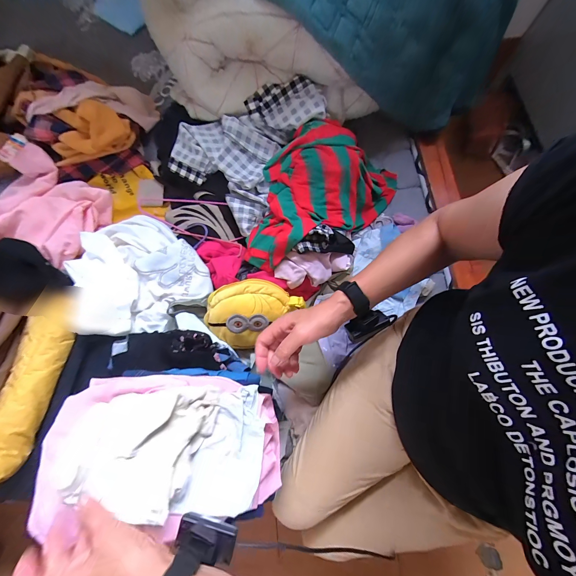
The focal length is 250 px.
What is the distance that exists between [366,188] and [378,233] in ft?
0.416

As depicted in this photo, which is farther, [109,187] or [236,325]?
[109,187]

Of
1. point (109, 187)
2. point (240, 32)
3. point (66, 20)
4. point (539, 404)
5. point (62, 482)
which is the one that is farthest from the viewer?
point (66, 20)

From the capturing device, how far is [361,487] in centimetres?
45.3

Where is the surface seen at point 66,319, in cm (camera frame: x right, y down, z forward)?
(-42.2, 6.0, 47.7)

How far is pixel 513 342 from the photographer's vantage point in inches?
8.11

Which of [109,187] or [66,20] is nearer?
[109,187]

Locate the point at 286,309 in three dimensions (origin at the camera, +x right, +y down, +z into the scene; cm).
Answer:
(-0.3, 4.4, 52.0)

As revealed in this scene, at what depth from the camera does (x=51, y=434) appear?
14.44 inches

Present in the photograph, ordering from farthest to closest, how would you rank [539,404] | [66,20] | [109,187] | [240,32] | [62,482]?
[66,20] > [109,187] > [240,32] > [62,482] > [539,404]

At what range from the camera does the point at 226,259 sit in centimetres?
57.9

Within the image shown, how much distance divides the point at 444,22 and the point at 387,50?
0.420 feet

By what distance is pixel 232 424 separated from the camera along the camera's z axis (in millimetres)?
385

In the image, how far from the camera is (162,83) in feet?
2.536

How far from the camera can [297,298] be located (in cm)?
53.2

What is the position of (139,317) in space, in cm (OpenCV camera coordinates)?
(-32.6, 6.6, 55.1)

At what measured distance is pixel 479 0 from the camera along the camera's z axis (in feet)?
1.784

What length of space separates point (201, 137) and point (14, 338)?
0.570 meters

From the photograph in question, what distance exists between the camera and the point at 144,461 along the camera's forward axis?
13.11 inches

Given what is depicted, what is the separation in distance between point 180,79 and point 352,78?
0.410 meters

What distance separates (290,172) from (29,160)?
646mm

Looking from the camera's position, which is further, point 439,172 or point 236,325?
point 439,172

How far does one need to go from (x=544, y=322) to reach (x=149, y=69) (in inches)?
44.19
